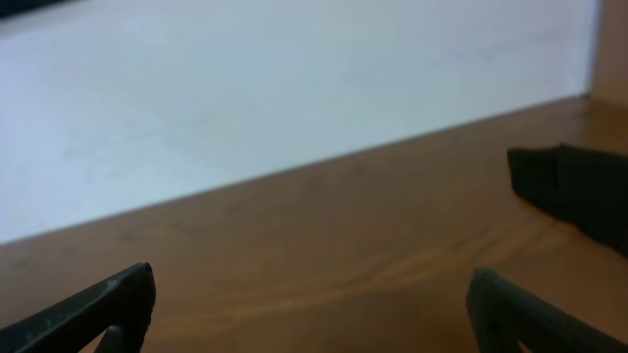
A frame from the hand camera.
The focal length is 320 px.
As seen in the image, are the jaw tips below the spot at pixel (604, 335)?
no
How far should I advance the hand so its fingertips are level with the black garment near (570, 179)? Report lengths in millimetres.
approximately 271 mm
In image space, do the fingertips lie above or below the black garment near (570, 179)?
below
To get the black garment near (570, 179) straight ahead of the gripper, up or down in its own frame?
down
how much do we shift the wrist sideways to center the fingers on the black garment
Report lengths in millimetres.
right 308 mm
